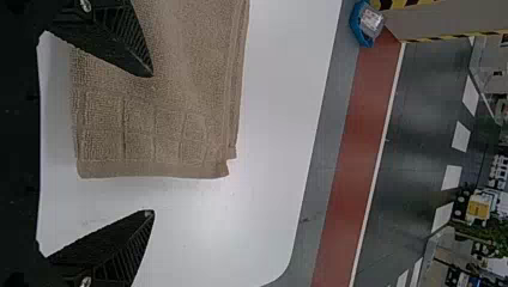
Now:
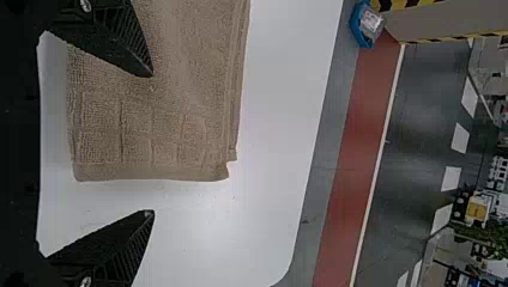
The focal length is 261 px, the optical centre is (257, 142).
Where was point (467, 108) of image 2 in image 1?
[468, 107]
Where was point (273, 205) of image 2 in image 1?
[273, 203]
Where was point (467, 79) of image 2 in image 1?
[468, 78]
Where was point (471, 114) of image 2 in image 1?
[472, 113]
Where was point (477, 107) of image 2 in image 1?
[478, 105]
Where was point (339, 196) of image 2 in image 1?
[339, 195]
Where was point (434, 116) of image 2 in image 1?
[434, 115]
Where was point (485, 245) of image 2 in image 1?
[486, 244]
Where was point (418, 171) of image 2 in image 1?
[419, 170]
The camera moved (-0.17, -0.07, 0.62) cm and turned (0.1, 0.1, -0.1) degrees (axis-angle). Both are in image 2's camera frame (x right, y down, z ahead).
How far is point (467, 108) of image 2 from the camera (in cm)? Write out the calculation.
Same point in image 1: (468, 107)
Lens distortion: small
Corrected for the turn = (468, 107) rotated by (-0.1, -0.1, 0.1) degrees = (467, 108)
Disparity in x = 467 − 467 = 0 px, too small to triangulate
Depth by eye ≈ 612.8 cm
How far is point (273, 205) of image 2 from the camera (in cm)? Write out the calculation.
Same point in image 1: (273, 203)
Lens distortion: small
Corrected for the turn = (273, 203) rotated by (-0.1, -0.1, 0.1) degrees = (272, 204)
Disparity in x = 272 − 273 = -1 px, too small to triangulate
Depth by eye ≈ 40.8 cm
